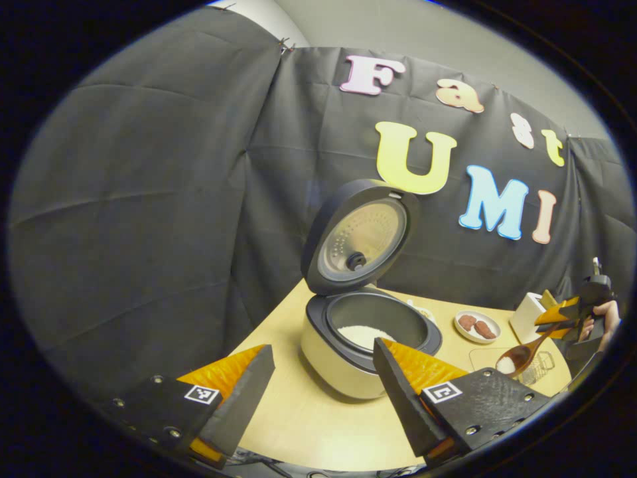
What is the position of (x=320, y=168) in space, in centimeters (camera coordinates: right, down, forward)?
(0.6, -33.1, 84.1)

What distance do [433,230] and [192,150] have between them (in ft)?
3.236

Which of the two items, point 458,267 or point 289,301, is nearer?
point 289,301

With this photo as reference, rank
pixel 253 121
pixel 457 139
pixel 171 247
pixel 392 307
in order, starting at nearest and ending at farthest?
pixel 392 307 → pixel 171 247 → pixel 457 139 → pixel 253 121

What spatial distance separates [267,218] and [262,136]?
0.427 meters

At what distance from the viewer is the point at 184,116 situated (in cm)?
49.8

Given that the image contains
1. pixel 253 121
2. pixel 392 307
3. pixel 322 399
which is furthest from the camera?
pixel 253 121

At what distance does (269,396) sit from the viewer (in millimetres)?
289

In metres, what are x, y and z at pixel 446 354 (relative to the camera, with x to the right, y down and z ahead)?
(0.371, 0.376, 0.444)

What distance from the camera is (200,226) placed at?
694 millimetres

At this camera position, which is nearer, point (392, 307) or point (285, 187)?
point (392, 307)

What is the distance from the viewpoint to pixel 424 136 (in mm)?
705

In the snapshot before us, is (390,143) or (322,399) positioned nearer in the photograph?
(322,399)

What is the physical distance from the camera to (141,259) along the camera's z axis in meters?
0.487

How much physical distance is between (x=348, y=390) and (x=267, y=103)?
3.887ft

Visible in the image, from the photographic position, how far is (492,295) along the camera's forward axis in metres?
0.759

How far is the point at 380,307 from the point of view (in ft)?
1.534

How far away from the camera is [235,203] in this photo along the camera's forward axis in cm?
83.0

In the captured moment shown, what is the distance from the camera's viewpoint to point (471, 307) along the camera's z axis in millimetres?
740

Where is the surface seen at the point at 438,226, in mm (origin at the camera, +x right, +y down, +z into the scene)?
(499, -62, 779)

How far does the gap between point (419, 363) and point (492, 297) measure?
108.2 cm

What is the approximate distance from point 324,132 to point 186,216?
0.665m

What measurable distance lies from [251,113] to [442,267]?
3.767ft
